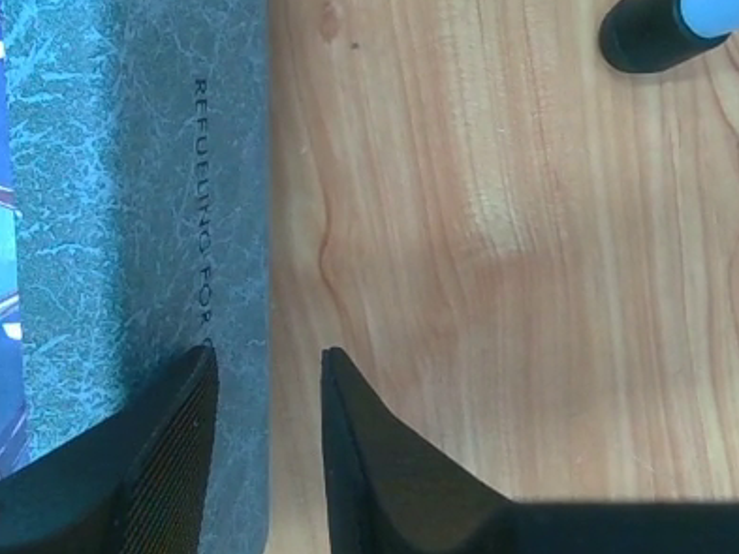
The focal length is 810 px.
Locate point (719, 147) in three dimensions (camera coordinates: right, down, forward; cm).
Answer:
(8.9, -3.3, 21.4)

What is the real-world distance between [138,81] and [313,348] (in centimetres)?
10.2

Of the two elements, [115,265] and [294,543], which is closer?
[115,265]

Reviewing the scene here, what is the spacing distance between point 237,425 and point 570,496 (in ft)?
0.36

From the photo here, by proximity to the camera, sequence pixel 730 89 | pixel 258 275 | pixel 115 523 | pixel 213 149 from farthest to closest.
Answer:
pixel 730 89 → pixel 258 275 → pixel 213 149 → pixel 115 523

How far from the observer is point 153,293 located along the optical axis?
0.454 ft

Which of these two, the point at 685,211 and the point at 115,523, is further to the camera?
the point at 685,211

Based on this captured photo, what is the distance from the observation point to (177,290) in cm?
14.7

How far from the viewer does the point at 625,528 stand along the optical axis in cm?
3.4

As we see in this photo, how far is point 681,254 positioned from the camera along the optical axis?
221mm

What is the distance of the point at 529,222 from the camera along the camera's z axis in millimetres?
213

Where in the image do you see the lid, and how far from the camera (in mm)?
(134, 100), 129 mm

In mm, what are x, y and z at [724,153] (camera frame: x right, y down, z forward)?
(90, -32, 215)

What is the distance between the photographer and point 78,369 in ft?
0.43

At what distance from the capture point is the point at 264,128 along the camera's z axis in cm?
17.8

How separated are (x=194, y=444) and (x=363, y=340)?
0.10 metres

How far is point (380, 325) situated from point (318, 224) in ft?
0.10

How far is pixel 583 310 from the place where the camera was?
222mm
